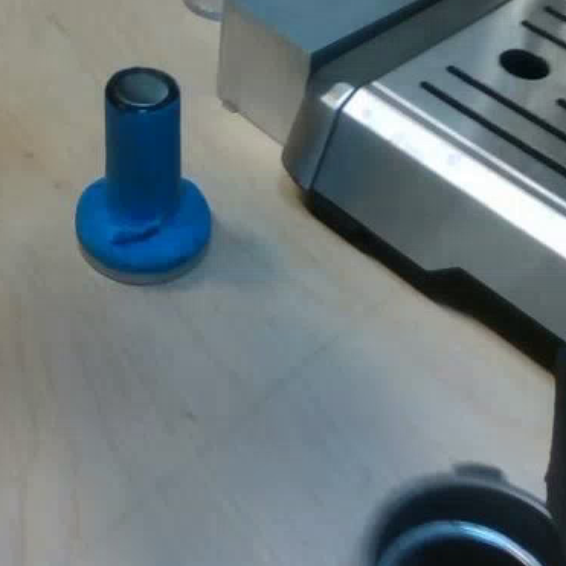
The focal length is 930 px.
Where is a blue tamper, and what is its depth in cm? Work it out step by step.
Pixel: (142, 192)
Opposite edges: (107, 81), (157, 280)
Apparent size = √((157 − 107)² + (280 − 81)²) = 205 px
Actual size ≈ 7.4 cm
Distance = focal length × actual size ÷ apparent size = 930 × 7.4 ÷ 205 = 33.6 cm
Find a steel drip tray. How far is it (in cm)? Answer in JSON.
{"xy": [510, 144], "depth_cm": 31.7}
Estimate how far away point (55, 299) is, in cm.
32.9
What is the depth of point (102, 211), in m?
0.334
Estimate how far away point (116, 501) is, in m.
0.277
